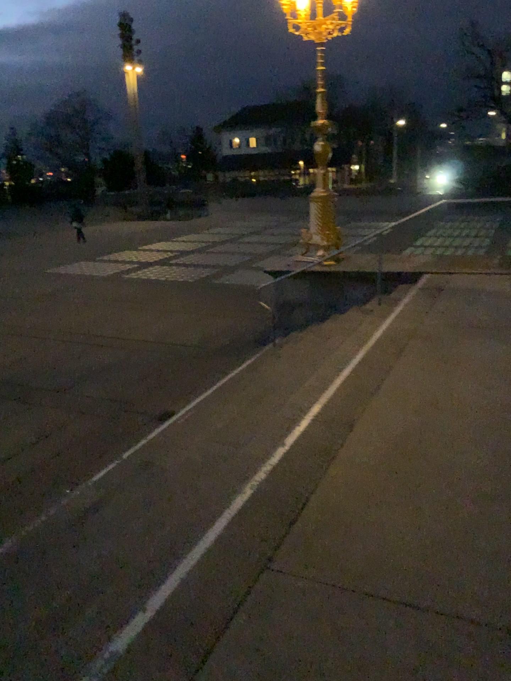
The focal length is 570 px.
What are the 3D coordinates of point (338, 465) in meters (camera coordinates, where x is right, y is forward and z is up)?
(0.43, 2.93, -0.69)

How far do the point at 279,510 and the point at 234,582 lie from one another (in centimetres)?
49

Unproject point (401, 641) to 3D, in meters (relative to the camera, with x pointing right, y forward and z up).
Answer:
(0.48, 1.85, -1.00)

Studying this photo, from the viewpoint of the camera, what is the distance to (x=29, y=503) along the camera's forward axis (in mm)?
4695

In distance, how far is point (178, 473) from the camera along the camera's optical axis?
359 centimetres

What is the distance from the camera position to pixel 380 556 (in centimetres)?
224

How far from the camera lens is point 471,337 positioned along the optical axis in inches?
183

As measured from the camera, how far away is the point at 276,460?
301 cm

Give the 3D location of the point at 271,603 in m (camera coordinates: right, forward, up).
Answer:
(0.06, 2.04, -0.97)

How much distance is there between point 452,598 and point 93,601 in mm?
1400

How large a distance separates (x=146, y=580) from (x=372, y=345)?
9.76 ft

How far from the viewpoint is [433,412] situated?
344cm

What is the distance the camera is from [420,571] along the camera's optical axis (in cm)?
214

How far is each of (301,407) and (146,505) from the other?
1.20 metres

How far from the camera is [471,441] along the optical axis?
3.06m

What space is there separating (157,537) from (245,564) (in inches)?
25.5

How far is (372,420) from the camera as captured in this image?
3412 mm
